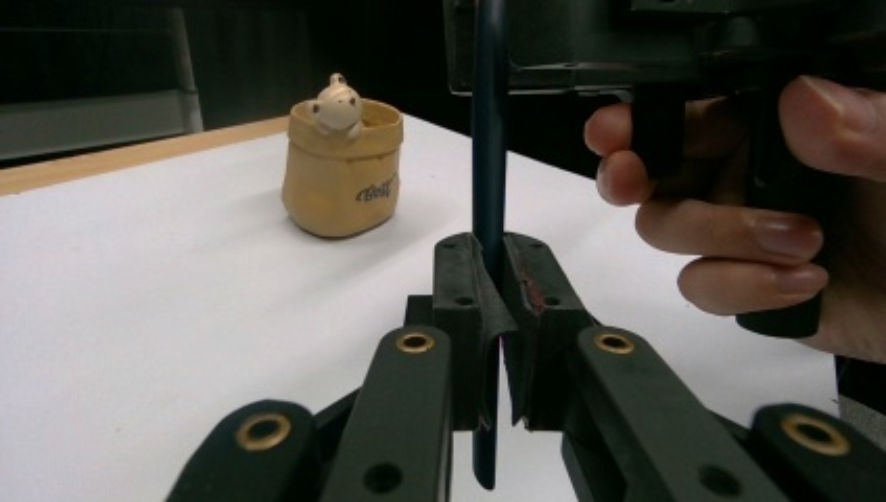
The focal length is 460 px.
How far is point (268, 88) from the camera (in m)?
1.788
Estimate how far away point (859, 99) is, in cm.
11.8
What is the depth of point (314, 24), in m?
1.327
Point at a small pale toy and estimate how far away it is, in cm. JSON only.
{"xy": [337, 107], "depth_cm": 26.1}
